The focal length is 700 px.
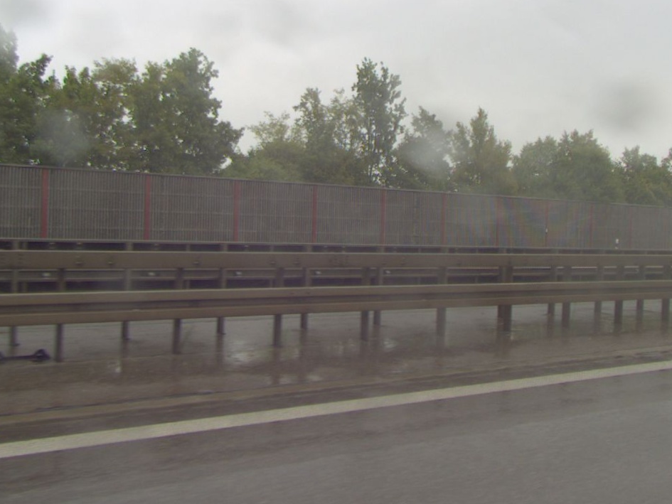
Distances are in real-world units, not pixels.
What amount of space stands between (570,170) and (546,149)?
397 centimetres

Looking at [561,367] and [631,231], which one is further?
[631,231]

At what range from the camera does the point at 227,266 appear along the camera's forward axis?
10.1m

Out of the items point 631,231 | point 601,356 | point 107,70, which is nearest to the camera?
point 601,356

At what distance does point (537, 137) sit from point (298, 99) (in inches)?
801

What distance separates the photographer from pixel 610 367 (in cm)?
786

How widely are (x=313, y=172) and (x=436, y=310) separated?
86.0 ft

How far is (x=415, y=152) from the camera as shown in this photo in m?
39.9

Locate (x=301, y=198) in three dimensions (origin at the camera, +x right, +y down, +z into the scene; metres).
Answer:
(-1.60, -2.35, 31.90)

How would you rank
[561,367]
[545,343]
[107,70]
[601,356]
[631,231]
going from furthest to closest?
[631,231] > [107,70] > [545,343] > [601,356] > [561,367]

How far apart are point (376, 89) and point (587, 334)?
1215 inches

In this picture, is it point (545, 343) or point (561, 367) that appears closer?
point (561, 367)

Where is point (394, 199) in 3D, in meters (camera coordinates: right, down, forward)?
(2.85, -2.52, 34.97)

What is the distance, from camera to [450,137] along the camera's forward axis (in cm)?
4522

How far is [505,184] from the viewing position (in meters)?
42.5

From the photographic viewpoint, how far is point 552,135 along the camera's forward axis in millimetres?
49131

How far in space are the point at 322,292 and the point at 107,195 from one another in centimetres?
2045

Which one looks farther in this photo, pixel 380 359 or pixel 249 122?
pixel 249 122

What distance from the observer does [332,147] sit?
116 feet

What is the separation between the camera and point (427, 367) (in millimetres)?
7659

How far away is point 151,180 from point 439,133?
18.8 m

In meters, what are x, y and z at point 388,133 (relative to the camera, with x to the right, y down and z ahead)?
(2.89, -6.35, 39.08)

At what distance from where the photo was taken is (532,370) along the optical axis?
7.67 metres
